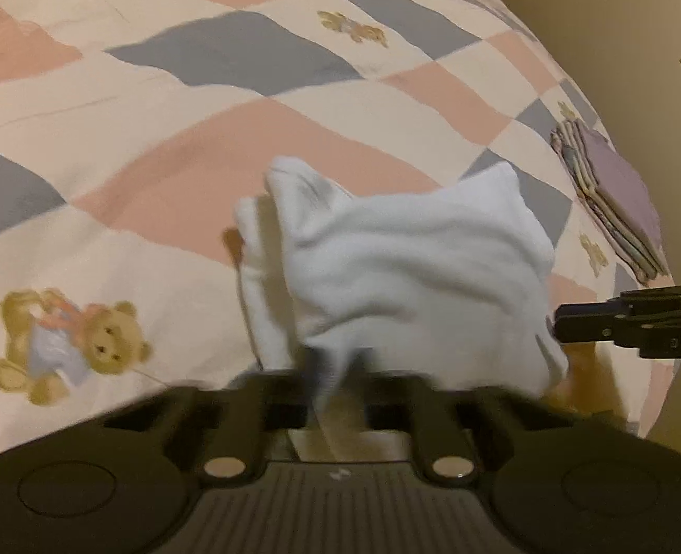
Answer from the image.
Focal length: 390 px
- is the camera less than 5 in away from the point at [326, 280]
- Nope
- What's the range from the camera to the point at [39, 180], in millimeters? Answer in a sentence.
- Looking through the camera, the point at [39, 180] is about 138 mm away.
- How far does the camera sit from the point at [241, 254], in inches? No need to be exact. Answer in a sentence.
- The point at [241, 254] appears at a camera distance of 7 in.
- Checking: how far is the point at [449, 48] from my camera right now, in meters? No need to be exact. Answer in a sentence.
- The point at [449, 48] appears at a camera distance of 0.42 m.
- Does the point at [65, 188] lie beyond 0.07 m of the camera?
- Yep
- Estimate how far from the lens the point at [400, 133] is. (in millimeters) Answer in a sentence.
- The distance between the lens and the point at [400, 133] is 280 mm.
